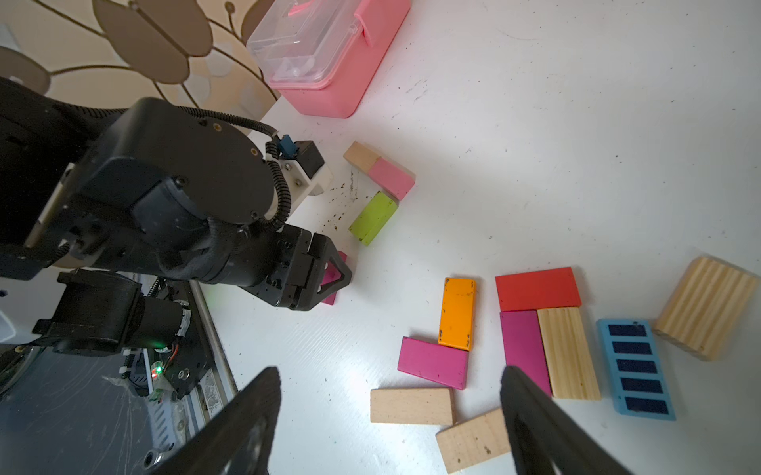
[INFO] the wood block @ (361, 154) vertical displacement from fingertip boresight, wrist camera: Up 1.4 cm.
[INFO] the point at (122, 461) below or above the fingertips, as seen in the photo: Below.
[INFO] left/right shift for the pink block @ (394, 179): Right 1.0 cm.
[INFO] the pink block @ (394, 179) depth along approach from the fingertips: 26.2 cm.
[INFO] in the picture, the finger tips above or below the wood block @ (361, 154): Below.
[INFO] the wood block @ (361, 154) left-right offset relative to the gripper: Left 3.5 cm.
